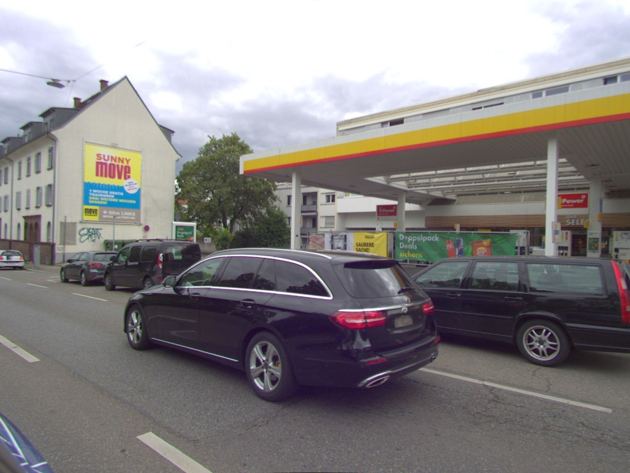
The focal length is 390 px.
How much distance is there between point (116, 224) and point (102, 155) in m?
6.11

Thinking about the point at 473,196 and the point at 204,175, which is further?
the point at 204,175

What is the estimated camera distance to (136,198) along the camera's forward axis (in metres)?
37.2

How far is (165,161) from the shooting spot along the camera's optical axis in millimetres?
39308

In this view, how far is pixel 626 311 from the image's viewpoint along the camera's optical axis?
456 cm

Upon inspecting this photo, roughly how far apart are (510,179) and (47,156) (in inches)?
1440

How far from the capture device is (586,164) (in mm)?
15797

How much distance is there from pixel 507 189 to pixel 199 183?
29896 mm

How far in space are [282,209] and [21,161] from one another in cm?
2837

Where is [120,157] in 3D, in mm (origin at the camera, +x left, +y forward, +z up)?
(17754, 36008, 6962)

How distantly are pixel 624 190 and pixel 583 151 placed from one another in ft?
41.0

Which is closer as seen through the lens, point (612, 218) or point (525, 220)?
point (612, 218)

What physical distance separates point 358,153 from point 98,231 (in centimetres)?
2914

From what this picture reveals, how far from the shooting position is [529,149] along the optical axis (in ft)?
45.6

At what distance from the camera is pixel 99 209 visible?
3470cm

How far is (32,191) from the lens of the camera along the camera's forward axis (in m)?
37.6

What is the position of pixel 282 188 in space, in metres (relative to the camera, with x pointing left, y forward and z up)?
(4.29, 52.77, 6.24)

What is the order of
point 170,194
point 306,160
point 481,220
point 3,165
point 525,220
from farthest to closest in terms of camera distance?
point 3,165 > point 170,194 > point 481,220 > point 525,220 > point 306,160

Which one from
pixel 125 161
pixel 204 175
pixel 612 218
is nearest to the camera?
pixel 612 218

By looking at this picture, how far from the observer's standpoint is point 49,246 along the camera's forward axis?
33273 mm

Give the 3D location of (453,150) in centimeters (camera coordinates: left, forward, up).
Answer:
(-505, 1430, 305)

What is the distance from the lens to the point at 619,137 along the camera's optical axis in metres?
12.1

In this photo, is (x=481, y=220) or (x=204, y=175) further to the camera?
(x=204, y=175)
